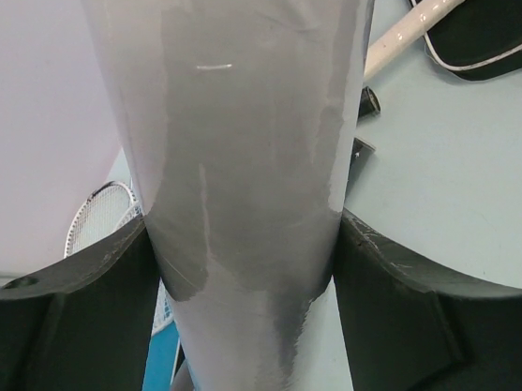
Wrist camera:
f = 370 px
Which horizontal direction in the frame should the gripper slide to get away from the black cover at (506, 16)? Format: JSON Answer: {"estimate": "left"}
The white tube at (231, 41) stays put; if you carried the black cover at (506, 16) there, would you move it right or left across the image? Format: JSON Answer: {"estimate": "left"}
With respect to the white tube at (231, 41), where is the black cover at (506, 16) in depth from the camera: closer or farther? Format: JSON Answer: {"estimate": "farther"}
